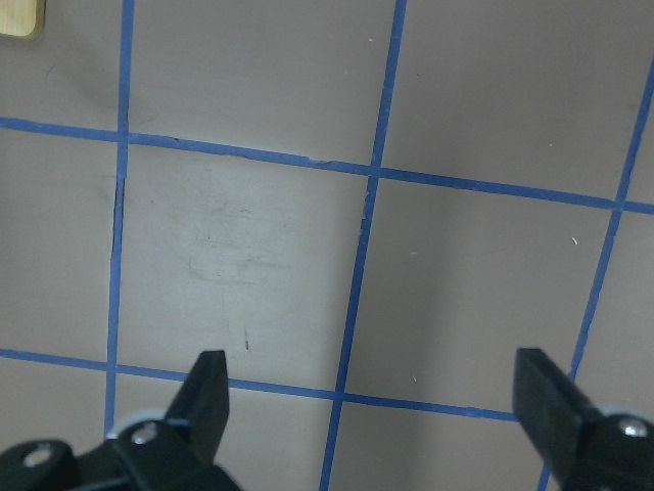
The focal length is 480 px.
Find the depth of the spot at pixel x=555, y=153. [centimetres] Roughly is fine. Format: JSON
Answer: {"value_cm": 45}
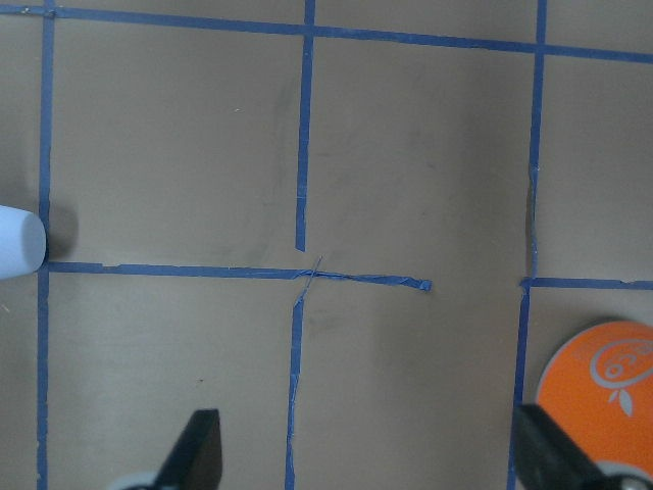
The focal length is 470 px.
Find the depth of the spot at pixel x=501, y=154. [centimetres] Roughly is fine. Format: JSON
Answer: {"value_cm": 48}
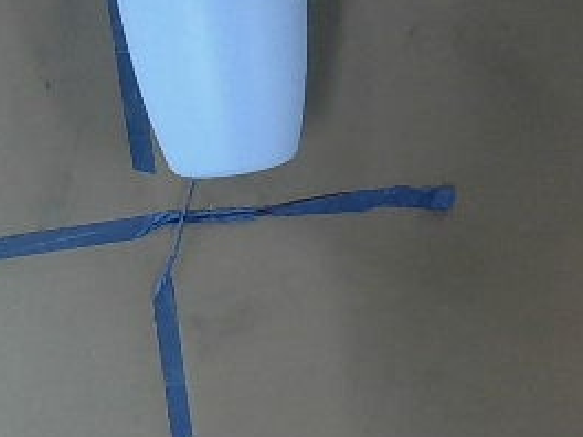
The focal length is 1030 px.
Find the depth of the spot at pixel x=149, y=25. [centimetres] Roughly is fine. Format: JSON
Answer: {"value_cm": 40}
